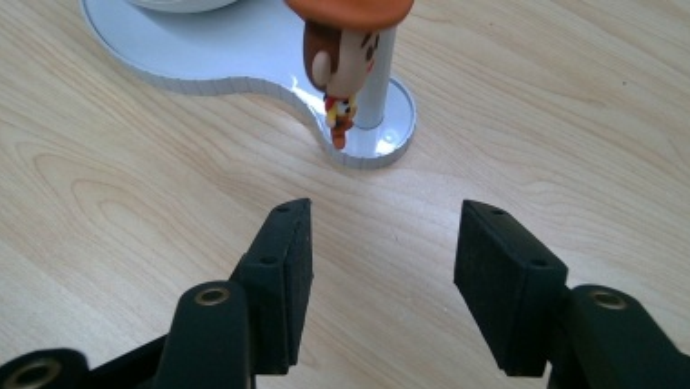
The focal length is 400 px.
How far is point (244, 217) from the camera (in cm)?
22.4
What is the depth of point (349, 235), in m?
0.22
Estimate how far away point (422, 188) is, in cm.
23.2
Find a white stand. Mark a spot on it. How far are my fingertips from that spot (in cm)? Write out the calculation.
Where the fingertips would meet: at (384, 241), depth ≈ 11.2 cm
White stand: at (227, 49), depth ≈ 23.9 cm
Forward = object depth − fingertip depth = 23.9 − 11.2 = 12.7 cm
Right of the fingertips ≈ -8.5 cm
Down from the fingertips ≈ -10.9 cm
Straight-line distance = √(forward² + right² + down²) = √(12.7² + (-8.5)² + (-10.9)²) = 18.8 cm
